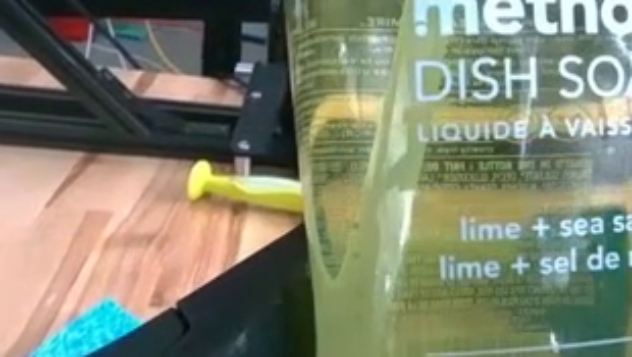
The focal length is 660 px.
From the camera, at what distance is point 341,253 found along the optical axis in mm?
80

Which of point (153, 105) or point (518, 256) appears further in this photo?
point (153, 105)

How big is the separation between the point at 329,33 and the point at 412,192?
2.2 centimetres

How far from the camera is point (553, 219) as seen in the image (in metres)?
0.074

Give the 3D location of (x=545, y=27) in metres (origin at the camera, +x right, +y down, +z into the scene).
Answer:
(0.027, -0.018, 0.074)

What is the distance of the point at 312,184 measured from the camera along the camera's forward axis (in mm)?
84

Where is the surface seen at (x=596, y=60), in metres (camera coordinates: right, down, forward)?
(0.033, -0.014, 0.074)

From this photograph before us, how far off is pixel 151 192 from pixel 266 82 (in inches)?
6.65

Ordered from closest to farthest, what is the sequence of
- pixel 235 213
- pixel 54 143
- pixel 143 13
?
pixel 235 213 → pixel 54 143 → pixel 143 13

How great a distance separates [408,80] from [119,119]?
0.529 meters

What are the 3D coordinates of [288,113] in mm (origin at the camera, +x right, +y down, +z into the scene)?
(-21, -57, 583)

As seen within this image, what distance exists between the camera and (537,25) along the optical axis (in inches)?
2.94

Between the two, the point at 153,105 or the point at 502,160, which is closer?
the point at 502,160

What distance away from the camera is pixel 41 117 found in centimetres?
59.3

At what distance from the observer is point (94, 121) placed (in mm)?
593

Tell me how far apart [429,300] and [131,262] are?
39.4 cm

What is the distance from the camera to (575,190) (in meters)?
0.074

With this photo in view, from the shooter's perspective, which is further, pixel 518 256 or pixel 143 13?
pixel 143 13

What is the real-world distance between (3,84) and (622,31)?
63.8 centimetres

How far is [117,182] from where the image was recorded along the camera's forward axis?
53.2cm

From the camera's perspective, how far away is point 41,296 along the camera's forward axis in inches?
16.37

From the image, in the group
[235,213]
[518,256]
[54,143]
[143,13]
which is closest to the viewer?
[518,256]

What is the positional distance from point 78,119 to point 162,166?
91 mm
